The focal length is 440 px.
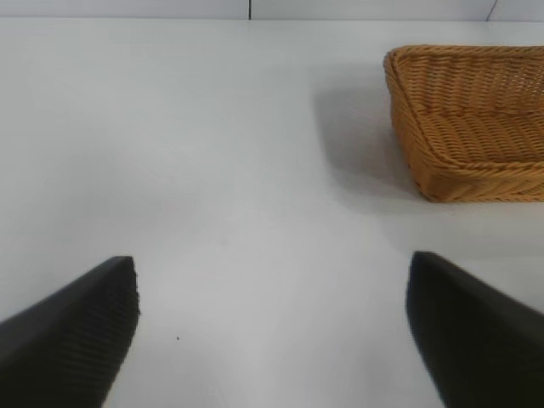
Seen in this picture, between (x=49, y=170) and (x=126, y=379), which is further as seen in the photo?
(x=49, y=170)

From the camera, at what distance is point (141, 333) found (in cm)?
34.6

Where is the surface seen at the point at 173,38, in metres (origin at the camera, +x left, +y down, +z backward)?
(0.147, -0.219, -0.626)

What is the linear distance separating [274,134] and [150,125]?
0.475 feet

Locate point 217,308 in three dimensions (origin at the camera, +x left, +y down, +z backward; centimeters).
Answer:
(5.0, 9.6, -36.2)

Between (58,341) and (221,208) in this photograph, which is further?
(221,208)

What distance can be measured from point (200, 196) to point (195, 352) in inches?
6.21

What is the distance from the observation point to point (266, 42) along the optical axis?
0.636 meters

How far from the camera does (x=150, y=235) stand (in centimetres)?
40.7

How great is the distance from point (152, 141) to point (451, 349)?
1.446 feet

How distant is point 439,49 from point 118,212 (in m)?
0.389

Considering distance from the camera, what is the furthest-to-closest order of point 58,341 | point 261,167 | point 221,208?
point 261,167
point 221,208
point 58,341

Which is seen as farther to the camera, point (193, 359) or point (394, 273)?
point (394, 273)

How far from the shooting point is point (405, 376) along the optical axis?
13.20 inches

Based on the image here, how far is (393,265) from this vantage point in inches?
15.71

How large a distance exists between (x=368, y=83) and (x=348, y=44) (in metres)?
0.094

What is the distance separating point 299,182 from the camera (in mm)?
463

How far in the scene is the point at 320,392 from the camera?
324 mm

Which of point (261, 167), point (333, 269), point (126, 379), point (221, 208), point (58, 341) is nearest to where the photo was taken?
point (58, 341)

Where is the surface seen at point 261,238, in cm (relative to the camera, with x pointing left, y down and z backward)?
(1.5, 4.3, -41.1)

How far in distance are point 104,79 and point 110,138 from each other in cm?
11.3

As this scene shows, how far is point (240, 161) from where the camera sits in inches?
18.83

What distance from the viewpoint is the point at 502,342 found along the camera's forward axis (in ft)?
0.259
